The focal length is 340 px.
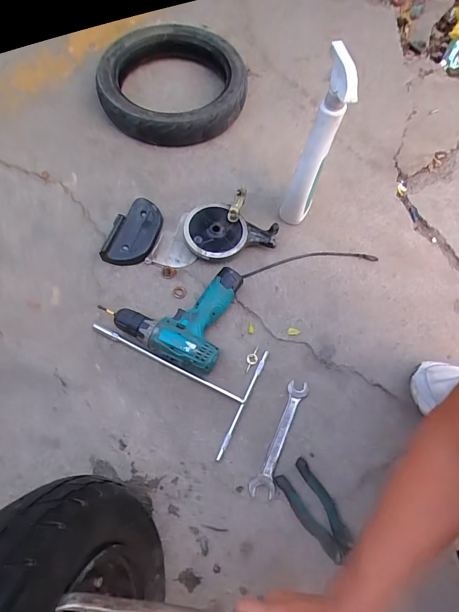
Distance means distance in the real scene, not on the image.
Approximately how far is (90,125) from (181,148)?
0.659ft

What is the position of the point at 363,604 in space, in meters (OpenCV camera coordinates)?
(0.137, 0.305, 0.344)

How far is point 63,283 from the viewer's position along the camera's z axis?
2.032ft

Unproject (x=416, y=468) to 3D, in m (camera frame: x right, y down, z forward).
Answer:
(0.191, 0.166, 0.344)

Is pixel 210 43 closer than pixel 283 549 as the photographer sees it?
No

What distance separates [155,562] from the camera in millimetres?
420

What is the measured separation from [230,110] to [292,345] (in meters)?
0.529

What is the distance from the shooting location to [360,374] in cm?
59.5

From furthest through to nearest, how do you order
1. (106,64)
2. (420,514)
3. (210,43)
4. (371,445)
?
1. (210,43)
2. (106,64)
3. (371,445)
4. (420,514)

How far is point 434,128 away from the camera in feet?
2.937

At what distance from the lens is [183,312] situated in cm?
58.4

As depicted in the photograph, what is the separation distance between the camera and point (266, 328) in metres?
0.619

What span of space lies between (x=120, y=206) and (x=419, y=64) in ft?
3.648

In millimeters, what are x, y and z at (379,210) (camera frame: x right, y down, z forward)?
(326, -207, 733)

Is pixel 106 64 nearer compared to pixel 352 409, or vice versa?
pixel 352 409

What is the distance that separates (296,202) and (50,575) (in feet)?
2.063

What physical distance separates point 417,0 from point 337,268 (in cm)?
130.3

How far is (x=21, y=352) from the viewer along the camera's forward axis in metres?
0.569

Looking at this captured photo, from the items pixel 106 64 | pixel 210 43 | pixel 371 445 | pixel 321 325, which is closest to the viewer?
pixel 371 445

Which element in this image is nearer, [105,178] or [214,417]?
[214,417]

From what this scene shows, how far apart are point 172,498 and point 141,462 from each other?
70mm

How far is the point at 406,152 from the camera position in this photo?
82.2 cm

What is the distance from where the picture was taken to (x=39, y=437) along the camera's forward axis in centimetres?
52.2
